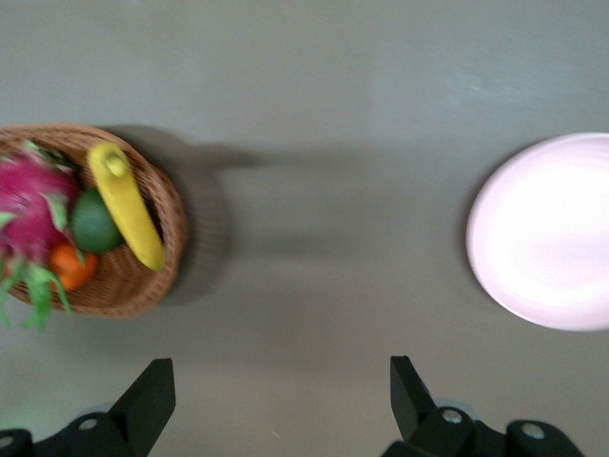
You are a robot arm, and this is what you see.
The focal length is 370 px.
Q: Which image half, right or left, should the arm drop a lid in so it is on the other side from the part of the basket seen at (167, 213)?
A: right
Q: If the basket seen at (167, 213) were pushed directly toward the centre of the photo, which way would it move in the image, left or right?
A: right
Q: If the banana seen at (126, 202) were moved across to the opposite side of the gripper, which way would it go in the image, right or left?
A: right
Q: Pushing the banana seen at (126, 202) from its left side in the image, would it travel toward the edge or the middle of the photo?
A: the middle
